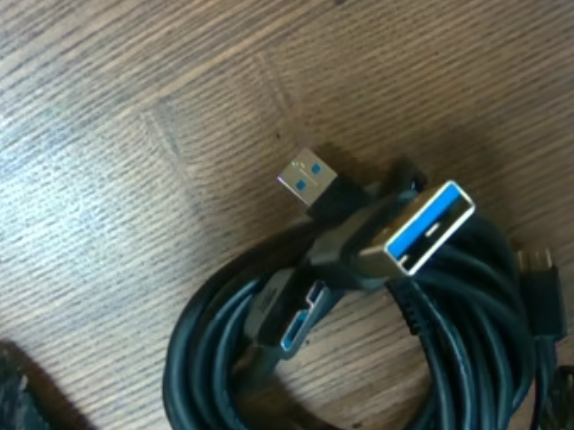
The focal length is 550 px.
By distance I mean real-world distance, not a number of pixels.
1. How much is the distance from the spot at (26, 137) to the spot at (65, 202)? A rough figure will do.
Approx. 2 centimeters.
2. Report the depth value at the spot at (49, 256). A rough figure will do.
Approx. 17 centimeters.
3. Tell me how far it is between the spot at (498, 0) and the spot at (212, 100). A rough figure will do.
Approx. 9 centimeters.
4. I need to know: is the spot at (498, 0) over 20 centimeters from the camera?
Nope.
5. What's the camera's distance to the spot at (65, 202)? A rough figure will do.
Approx. 17 centimeters.
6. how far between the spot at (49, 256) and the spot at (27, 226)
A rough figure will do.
Approx. 1 centimeter.
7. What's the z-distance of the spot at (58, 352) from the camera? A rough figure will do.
Approx. 18 centimeters.
